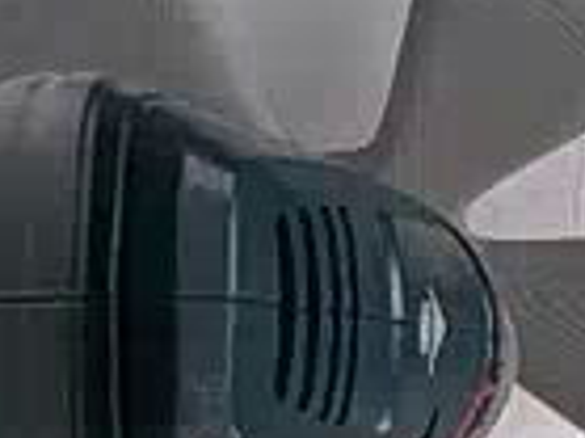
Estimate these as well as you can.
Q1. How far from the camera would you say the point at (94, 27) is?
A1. 26.1 centimeters

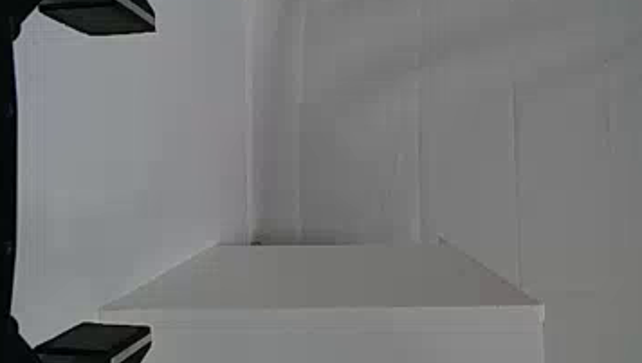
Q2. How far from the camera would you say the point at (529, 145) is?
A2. 89.4 centimeters

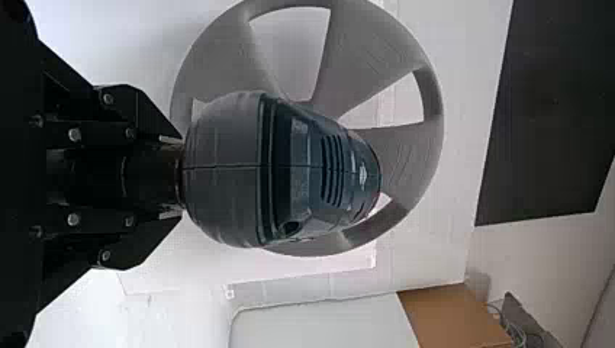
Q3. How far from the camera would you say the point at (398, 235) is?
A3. 119.1 centimeters

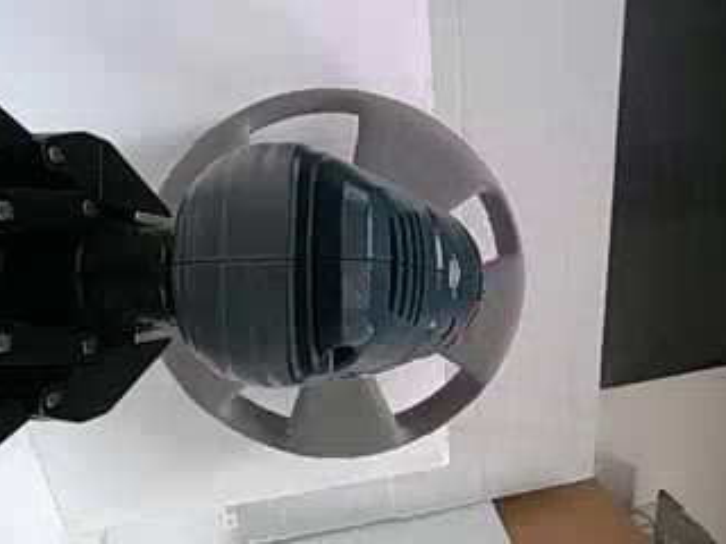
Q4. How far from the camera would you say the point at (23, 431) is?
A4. 43.9 centimeters

